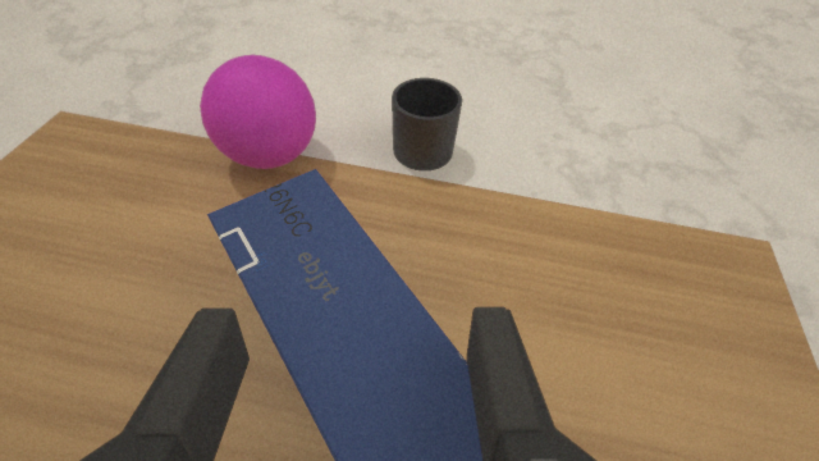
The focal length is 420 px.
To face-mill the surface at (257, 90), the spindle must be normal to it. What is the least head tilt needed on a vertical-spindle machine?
About 34°.
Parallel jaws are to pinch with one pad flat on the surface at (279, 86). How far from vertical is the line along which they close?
About 39°.
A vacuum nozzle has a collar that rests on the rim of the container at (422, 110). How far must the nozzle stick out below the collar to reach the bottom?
About 3 centimetres.
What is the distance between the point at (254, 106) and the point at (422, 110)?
About 10 centimetres.
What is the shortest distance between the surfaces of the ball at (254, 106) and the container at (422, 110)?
About 4 centimetres.
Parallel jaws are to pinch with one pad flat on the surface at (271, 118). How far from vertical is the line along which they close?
About 63°.
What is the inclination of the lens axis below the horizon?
About 52°.
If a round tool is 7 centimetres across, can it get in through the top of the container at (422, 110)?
Nope.
